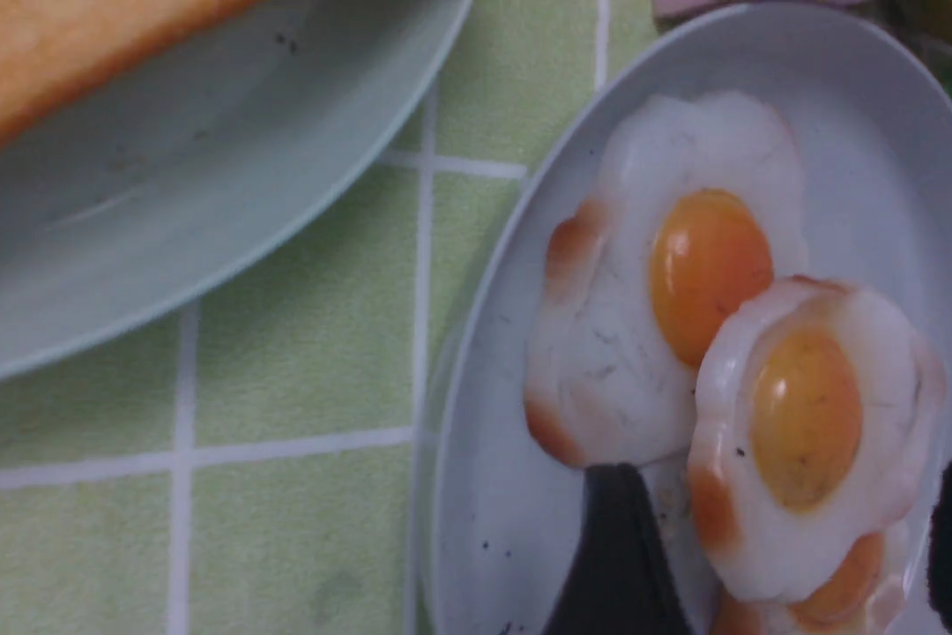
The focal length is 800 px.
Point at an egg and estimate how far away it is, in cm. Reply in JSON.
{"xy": [680, 239], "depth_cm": 17.3}
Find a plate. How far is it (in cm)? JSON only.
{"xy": [903, 232], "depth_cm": 23.9}
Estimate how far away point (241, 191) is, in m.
0.128
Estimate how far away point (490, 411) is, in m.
0.156
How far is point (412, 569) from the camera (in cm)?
15.7
